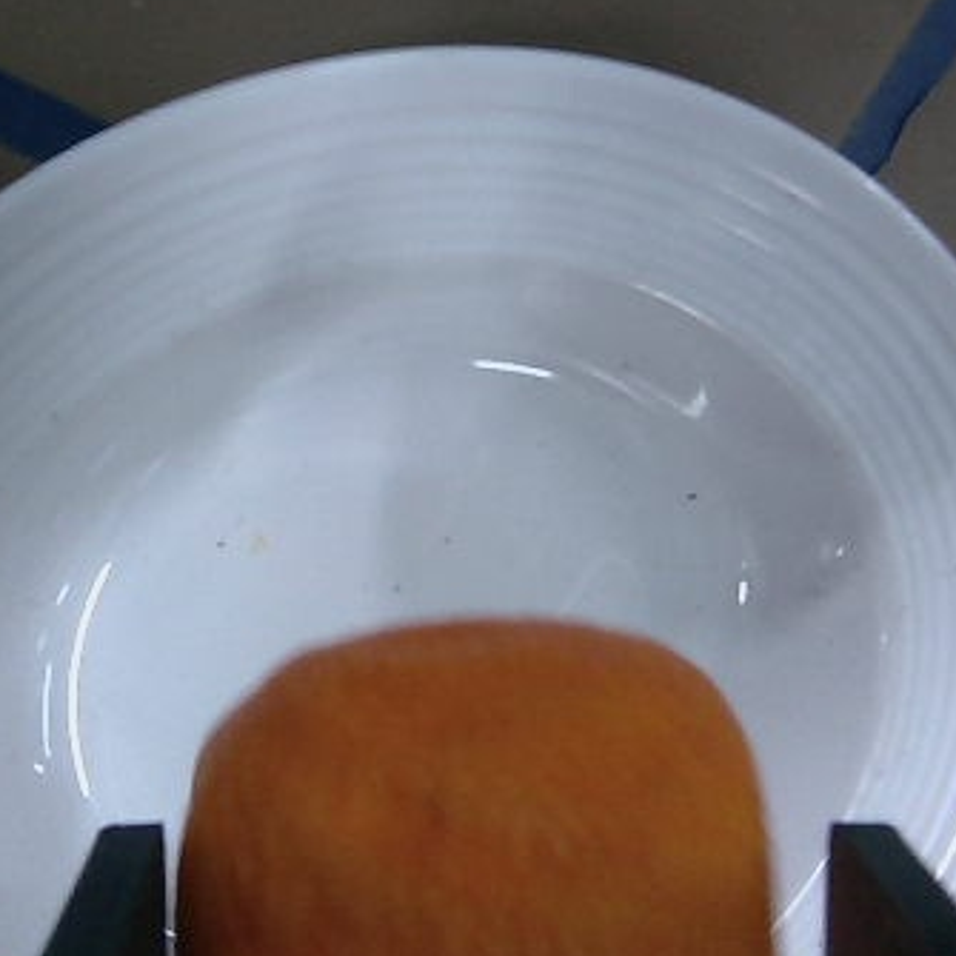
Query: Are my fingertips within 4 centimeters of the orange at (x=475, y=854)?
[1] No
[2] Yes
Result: 2
